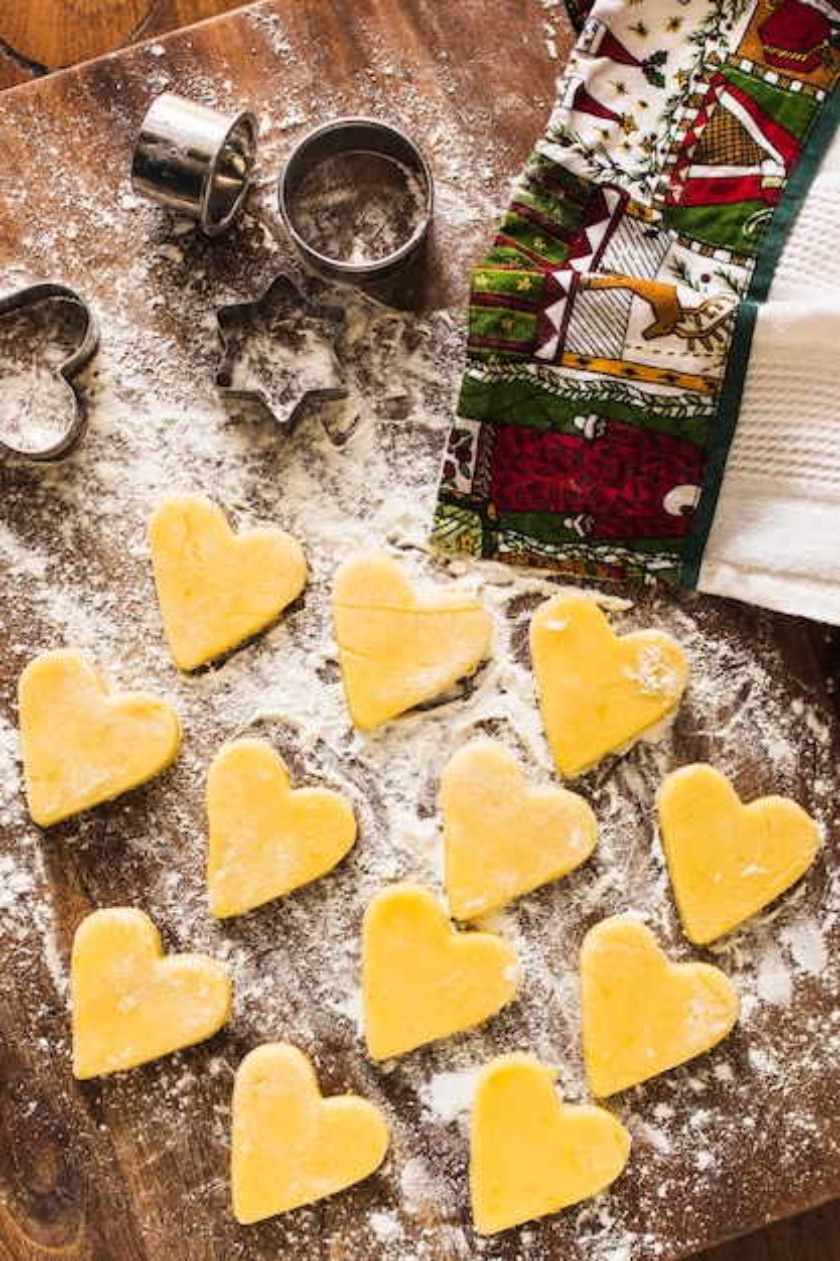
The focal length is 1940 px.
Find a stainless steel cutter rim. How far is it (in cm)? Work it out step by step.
Location: (355, 144)
Opposite edges: (345, 117), (369, 278)
Apparent size = √((369 − 345)² + (278 − 117)²) = 163 px
Physical size ≈ 5.6 cm
Distance = focal length × physical size / apparent size = 1940 × 5.6 / 163 = 66.7 cm
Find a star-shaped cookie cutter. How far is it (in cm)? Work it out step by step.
Location: (281, 355)
Opposite edges: (266, 289), (293, 426)
Apparent size = √((293 − 266)² + (426 − 289)²) = 140 px
Physical size ≈ 4.8 cm
Distance = focal length × physical size / apparent size = 1940 × 4.8 / 140 = 66.5 cm
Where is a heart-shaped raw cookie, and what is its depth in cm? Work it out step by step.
Location: (295, 1135)
Opposite edges: (268, 1044), (313, 1201)
Apparent size = √((313 − 268)² + (1201 − 1044)²) = 163 px
Physical size ≈ 5.4 cm
Distance = focal length × physical size / apparent size = 1940 × 5.4 / 163 = 64.3 cm
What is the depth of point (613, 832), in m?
0.671
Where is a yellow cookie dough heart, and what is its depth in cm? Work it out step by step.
Location: (645, 1006)
Opposite edges: (597, 925), (679, 1062)
Apparent size = √((679 − 597)² + (1062 − 925)²) = 160 px
Physical size ≈ 5.4 cm
Distance = focal length × physical size / apparent size = 1940 × 5.4 / 160 = 65.5 cm
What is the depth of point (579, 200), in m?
0.668
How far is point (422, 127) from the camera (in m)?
0.684
